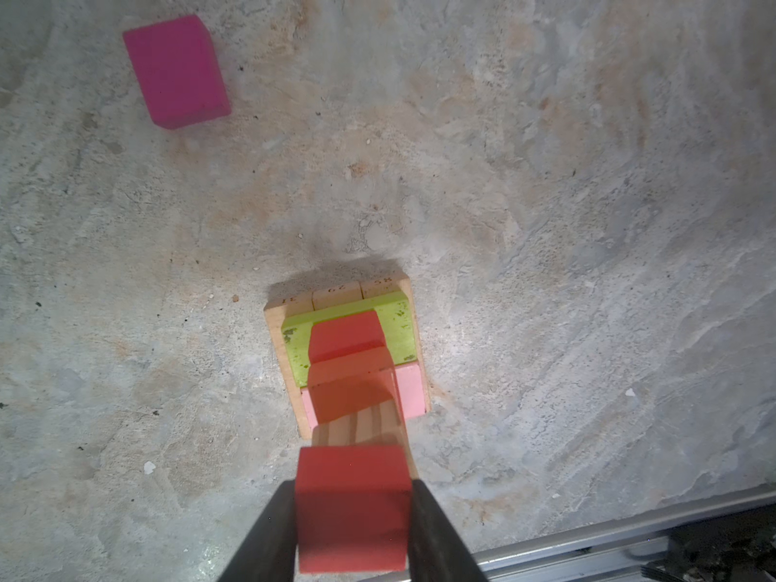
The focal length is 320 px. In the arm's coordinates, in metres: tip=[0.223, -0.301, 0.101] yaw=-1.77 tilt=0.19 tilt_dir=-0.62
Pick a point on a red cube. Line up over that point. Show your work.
Red cube: at (351, 508)
Spot straight below the gripper: (349, 498)
Error right in the picture: about 0.000 m
Error up in the picture: about 0.006 m (measured in the arm's xy plane; from this camera angle, the point appears below the landing spot)
Picture right, in the arm's axes = (cos(yaw), sin(yaw)) = (cos(-1.77), sin(-1.77)) = (-0.198, -0.980)
Picture up, in the arm's axes = (-sin(yaw), cos(yaw)) = (0.980, -0.198)
Move = error right * picture right + error up * picture up = 0.000 * (-0.198, -0.980) + 0.006 * (0.980, -0.198) = (0.006, -0.001) m
New position = tip + move = (0.223, -0.301) + (0.006, -0.001) = (0.229, -0.302) m
Length of the move = sqrt(0.006^2 + (-0.001)^2) = 0.006 m
Lined up to begin with (within 0.02 m)? 0.006 < 0.02, so yes
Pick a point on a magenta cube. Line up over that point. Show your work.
Magenta cube: at (175, 70)
Spot straight below the gripper: (349, 498)
Error right in the picture: about -0.063 m
Error up in the picture: about 0.124 m
Picture right, in the arm's axes = (cos(yaw), sin(yaw)) = (cos(-1.77), sin(-1.77)) = (-0.198, -0.980)
Picture up, in the arm's axes = (-sin(yaw), cos(yaw)) = (0.980, -0.198)
Move = error right * picture right + error up * picture up = -0.063 * (-0.198, -0.980) + 0.124 * (0.980, -0.198) = (0.134, 0.037) m
New position = tip + move = (0.223, -0.301) + (0.134, 0.037) = (0.357, -0.264) m
Length of the move = sqrt(0.134^2 + 0.037^2) = 0.139 m
Lined up to begin with (within 0.02 m)? 0.139 >= 0.02, so no
